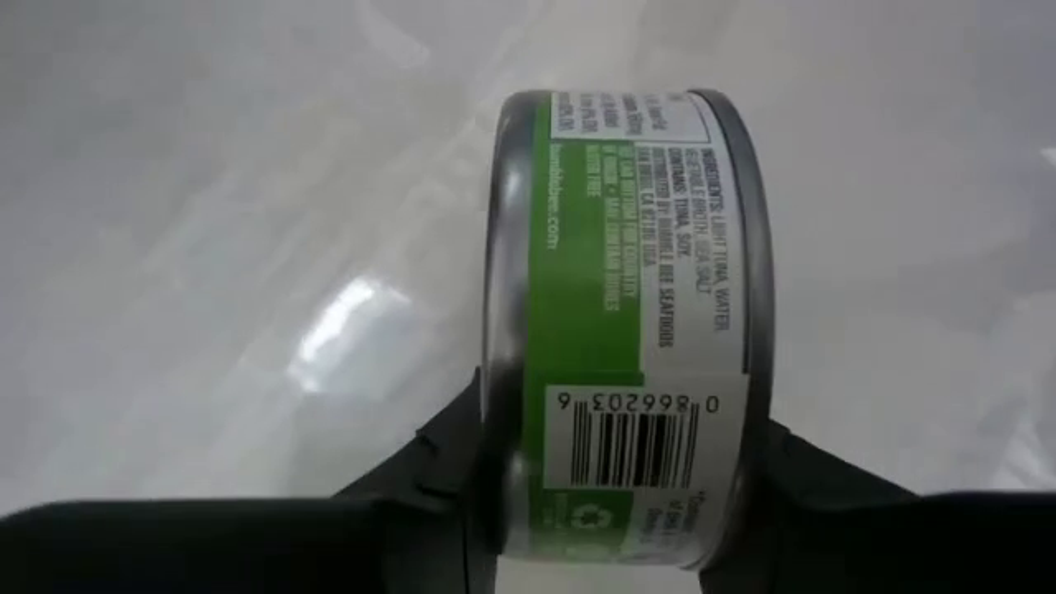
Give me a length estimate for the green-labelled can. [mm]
71 mm.

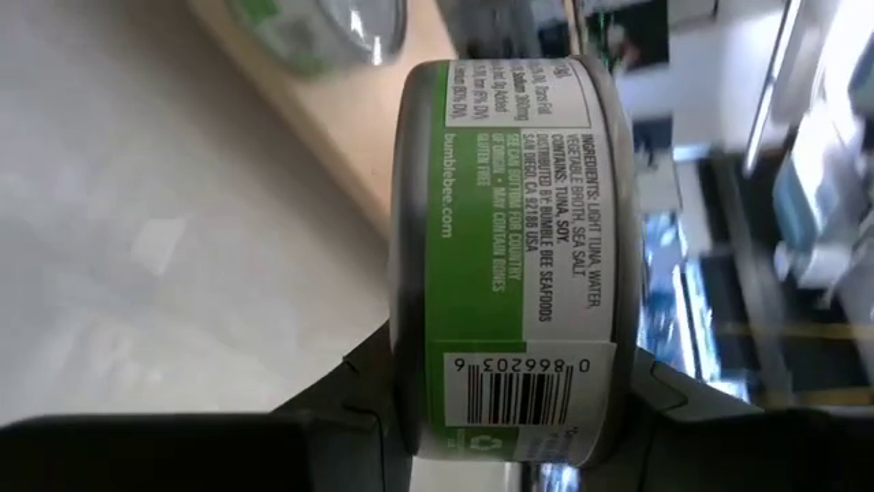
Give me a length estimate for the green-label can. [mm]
72 mm.

